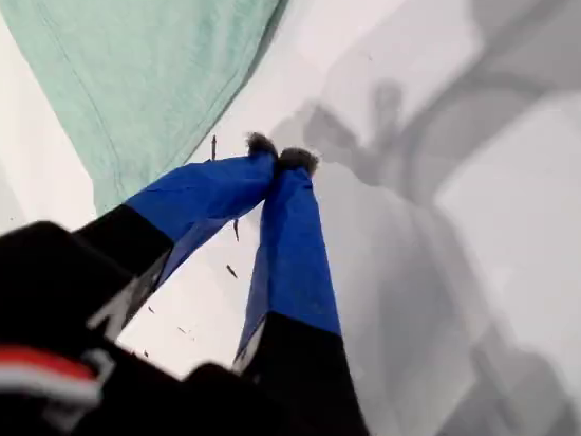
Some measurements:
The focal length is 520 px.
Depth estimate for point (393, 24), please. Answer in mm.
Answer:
roughly 153 mm
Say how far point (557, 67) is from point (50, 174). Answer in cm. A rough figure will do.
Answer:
roughly 25 cm
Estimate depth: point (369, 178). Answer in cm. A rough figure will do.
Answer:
roughly 17 cm
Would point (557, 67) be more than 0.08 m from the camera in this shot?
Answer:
yes
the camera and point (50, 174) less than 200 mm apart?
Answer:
no
